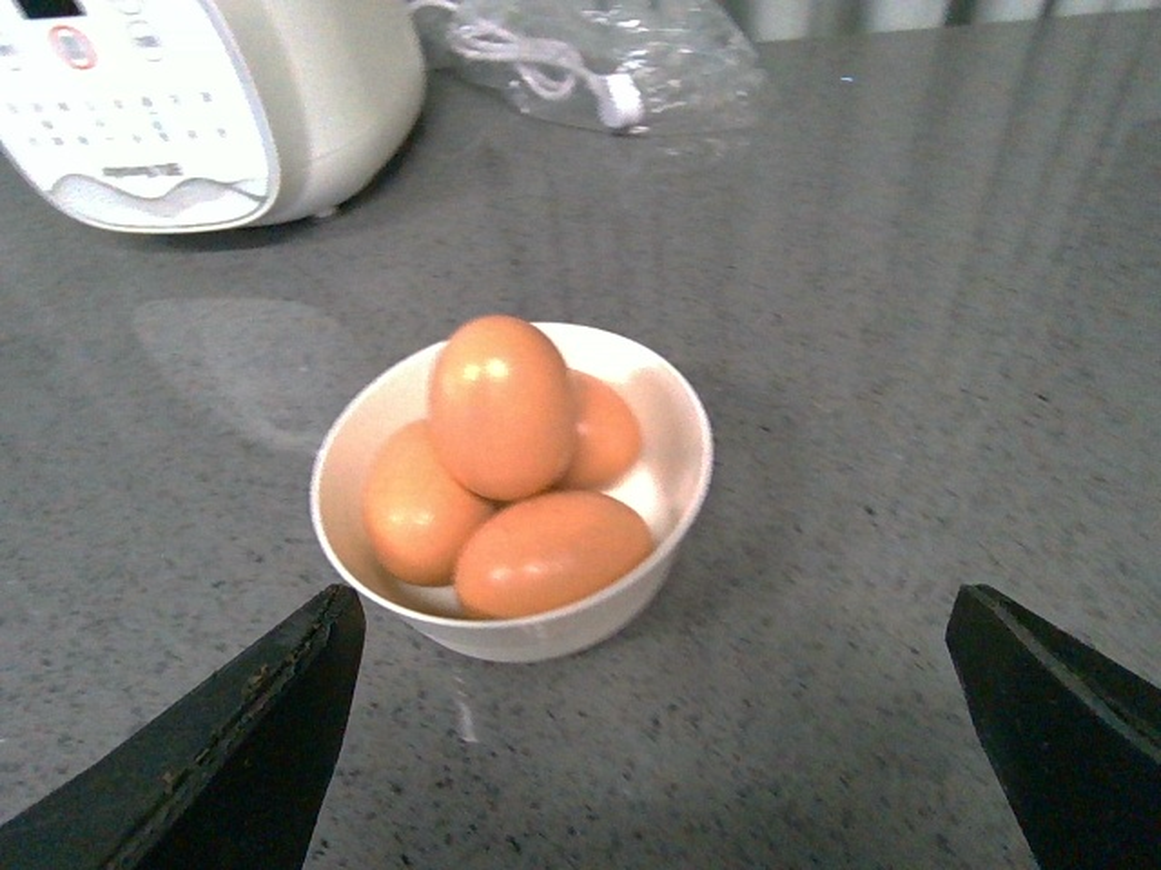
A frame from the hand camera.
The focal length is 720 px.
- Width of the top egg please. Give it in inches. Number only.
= 1.5
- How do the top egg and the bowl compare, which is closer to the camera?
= top egg
